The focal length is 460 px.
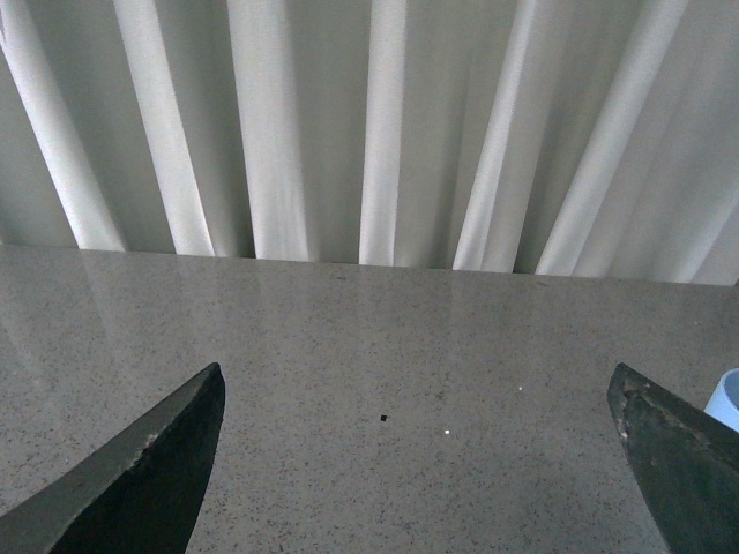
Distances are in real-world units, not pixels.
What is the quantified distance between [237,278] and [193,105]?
0.745 ft

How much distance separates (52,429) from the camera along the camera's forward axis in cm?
40.9

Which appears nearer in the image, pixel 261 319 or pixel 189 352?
pixel 189 352

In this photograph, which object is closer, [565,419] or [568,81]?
[565,419]

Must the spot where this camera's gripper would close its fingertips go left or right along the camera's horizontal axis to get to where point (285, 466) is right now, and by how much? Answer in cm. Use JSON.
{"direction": "left", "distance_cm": 7.8}

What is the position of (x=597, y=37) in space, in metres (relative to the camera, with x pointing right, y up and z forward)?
(0.253, 0.274, 0.507)

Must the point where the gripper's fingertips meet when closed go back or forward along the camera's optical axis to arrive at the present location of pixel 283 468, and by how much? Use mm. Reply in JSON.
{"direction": "forward", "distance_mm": 278}

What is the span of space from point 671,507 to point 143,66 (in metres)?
0.623

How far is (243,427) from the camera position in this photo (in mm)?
415

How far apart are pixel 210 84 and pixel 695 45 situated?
21.78 inches

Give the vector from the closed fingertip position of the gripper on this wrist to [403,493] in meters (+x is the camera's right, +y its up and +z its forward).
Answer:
(0.018, -0.144, 0.260)

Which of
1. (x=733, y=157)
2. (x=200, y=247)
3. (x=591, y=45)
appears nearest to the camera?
(x=591, y=45)

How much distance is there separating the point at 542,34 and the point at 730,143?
0.280 m

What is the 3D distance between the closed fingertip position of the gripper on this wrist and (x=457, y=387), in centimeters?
38.1

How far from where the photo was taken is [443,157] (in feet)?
1.982

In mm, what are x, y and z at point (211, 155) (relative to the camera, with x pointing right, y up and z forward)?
(-208, 170, 606)

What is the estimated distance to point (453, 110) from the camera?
0.571 m

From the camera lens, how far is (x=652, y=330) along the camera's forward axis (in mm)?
555

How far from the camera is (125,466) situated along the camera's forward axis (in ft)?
0.221

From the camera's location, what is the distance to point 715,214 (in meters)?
0.593

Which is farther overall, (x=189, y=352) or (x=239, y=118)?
(x=239, y=118)

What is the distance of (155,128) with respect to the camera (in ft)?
1.897

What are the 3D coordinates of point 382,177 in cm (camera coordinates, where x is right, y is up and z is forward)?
(1.7, 13.8, 59.4)

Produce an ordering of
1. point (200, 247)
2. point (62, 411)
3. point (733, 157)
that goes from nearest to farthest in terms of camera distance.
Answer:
point (62, 411)
point (733, 157)
point (200, 247)

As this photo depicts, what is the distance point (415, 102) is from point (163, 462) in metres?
0.535

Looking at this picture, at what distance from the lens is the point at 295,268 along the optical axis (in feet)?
2.188

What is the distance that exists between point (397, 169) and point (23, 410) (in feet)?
1.555
